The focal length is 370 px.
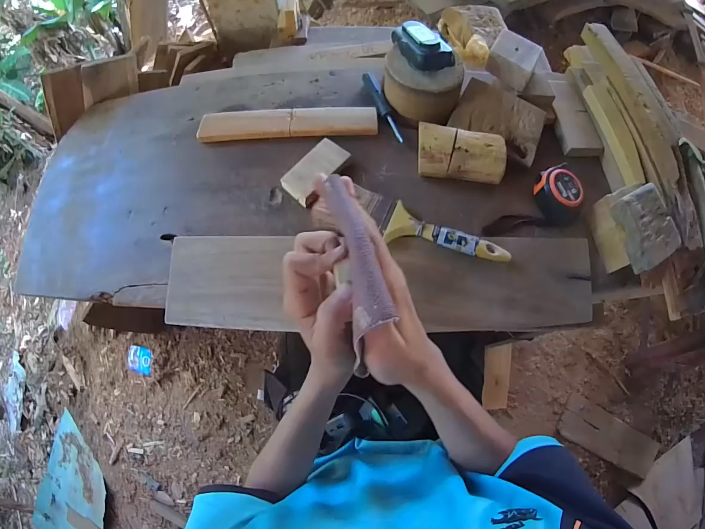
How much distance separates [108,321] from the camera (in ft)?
2.570

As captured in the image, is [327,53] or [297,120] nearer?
[297,120]

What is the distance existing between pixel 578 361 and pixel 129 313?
1424mm

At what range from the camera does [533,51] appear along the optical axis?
0.396m

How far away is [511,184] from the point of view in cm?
42.3

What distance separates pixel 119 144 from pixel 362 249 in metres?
0.487

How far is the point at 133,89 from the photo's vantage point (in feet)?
1.742

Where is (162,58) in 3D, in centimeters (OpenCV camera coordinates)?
(-39.4, -42.9, 61.1)

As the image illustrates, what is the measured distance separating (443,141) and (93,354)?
1810 millimetres

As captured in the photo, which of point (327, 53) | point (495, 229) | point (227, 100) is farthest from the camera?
point (327, 53)

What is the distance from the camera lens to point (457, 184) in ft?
1.410

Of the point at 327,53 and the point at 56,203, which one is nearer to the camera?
the point at 56,203

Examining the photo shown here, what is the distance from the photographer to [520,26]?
1.619 m

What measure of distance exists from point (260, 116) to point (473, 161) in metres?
0.277

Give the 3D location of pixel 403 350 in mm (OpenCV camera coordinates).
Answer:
(31, 52, 218)

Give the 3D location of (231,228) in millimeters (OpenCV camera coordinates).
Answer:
(-144, -42, 424)

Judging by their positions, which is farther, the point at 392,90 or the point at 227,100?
the point at 227,100

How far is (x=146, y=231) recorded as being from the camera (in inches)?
16.73

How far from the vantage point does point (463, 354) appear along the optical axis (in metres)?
0.578

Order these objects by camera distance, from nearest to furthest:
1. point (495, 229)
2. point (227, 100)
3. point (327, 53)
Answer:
point (495, 229)
point (227, 100)
point (327, 53)

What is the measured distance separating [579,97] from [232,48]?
719 mm

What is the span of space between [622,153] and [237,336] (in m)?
1.112

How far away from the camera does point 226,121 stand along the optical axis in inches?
17.71
